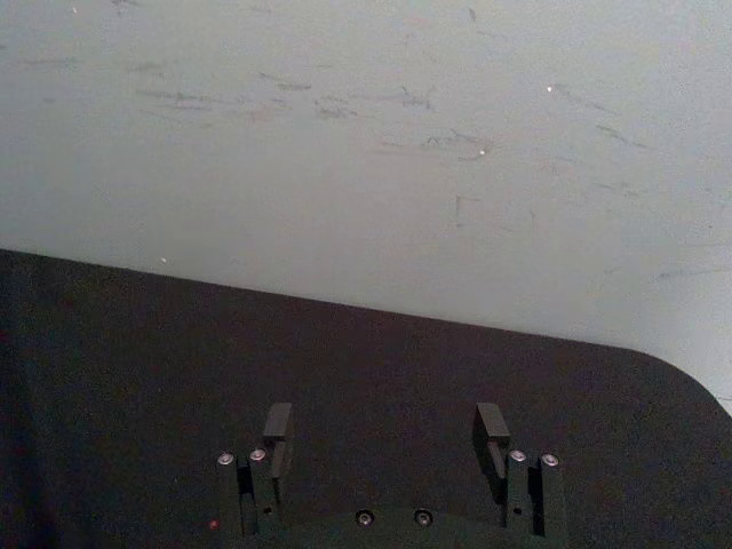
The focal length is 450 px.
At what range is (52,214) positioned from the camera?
1.315ft

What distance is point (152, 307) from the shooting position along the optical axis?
368 mm

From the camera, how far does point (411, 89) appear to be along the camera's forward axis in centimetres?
32.7

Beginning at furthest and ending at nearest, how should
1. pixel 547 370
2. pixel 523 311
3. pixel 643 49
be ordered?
pixel 523 311, pixel 547 370, pixel 643 49

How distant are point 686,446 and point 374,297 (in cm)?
26.5

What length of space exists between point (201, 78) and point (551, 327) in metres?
0.365

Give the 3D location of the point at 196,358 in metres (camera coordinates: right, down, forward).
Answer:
(-0.122, 0.061, 0.327)

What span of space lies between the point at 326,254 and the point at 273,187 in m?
0.073

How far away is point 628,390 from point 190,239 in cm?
39.4

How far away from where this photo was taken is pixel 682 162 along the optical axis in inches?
13.30

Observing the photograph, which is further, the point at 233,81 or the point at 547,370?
the point at 547,370

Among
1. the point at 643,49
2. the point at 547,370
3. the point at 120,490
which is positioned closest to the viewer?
the point at 120,490

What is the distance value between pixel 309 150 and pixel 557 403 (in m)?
0.275

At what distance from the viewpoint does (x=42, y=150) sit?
14.70 inches

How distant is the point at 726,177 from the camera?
34.1cm

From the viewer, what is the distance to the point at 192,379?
0.311 metres

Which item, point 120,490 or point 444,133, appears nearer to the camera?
point 120,490

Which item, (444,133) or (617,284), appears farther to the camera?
(617,284)

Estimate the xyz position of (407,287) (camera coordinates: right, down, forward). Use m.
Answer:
(0.040, 0.012, 0.408)

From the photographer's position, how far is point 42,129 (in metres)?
0.365

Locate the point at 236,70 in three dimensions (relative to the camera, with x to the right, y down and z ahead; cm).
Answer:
(-9.4, -15.1, 33.1)

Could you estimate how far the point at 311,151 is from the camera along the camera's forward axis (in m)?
0.355
